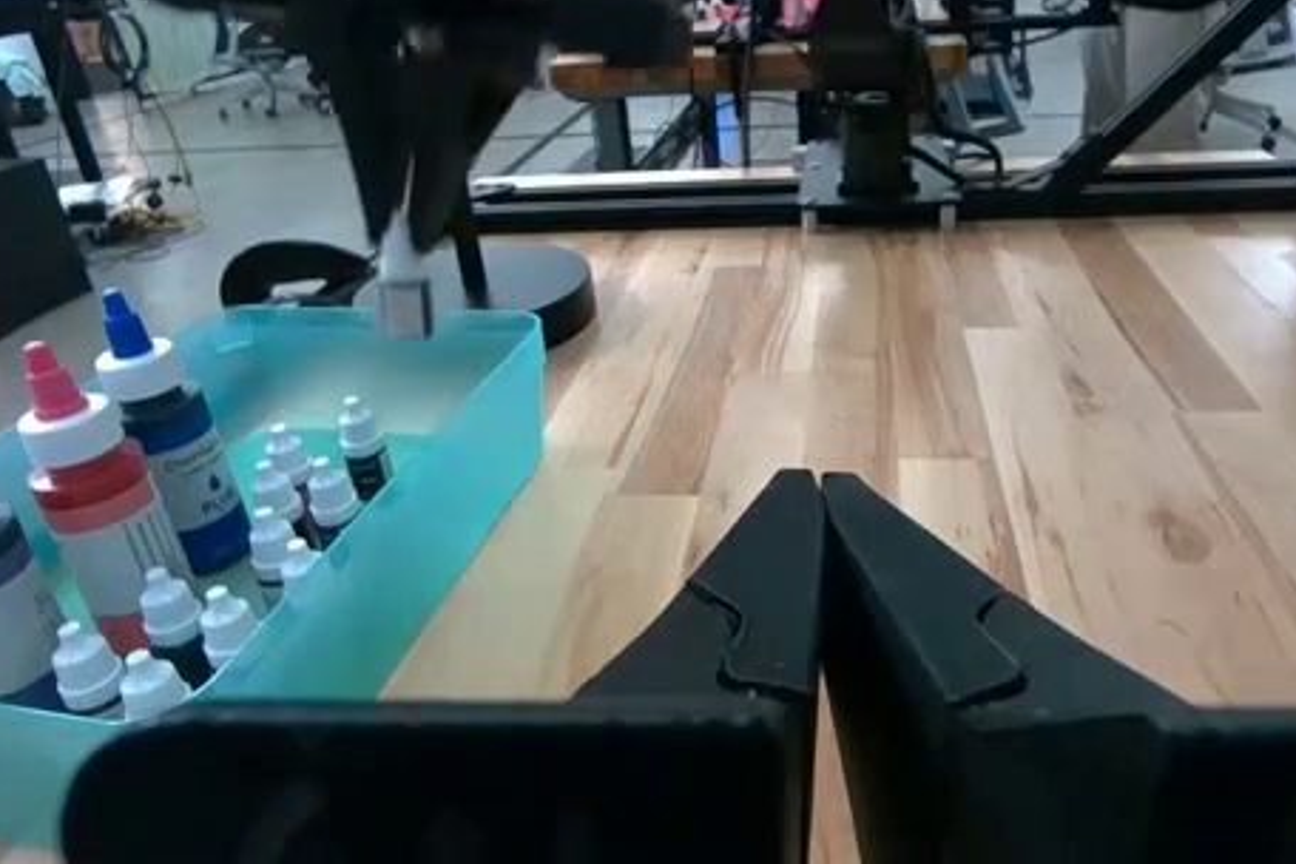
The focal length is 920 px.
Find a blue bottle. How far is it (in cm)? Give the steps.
Location: (166, 419)
Endpoints: (105, 298), (237, 562)
Size in the image = √((237 − 105)² + (562 − 298)²) = 295 px
True size ≈ 11.9 cm
Depth = focal length × true size / size in the image = 920 × 11.9 / 295 = 37.1 cm
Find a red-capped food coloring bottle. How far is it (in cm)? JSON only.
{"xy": [92, 481], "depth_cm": 31.5}
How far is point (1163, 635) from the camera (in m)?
0.315
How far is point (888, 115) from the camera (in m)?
0.707
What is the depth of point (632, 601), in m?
0.351
